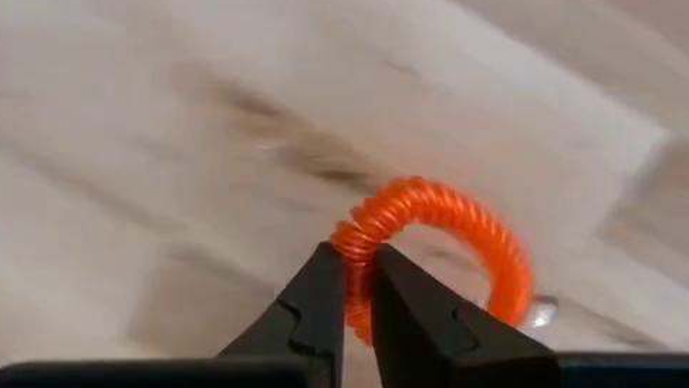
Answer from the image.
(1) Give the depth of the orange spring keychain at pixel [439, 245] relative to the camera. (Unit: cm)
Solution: 13cm
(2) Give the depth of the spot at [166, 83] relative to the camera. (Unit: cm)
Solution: 12cm
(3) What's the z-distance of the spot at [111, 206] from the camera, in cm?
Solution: 13cm
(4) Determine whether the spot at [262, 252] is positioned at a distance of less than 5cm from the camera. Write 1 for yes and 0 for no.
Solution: 0
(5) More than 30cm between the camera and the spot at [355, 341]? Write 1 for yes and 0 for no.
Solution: 0
